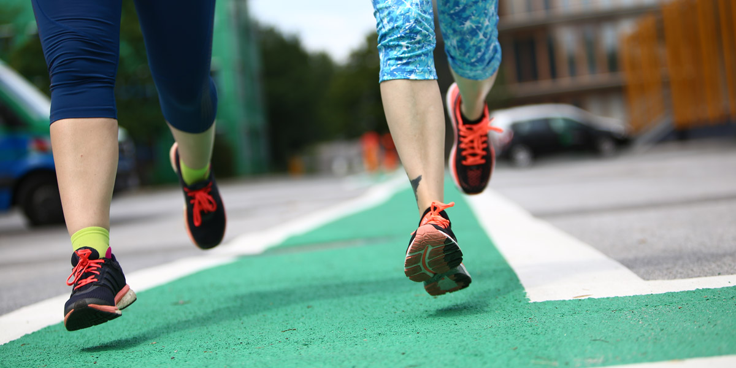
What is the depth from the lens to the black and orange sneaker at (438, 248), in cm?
170.3
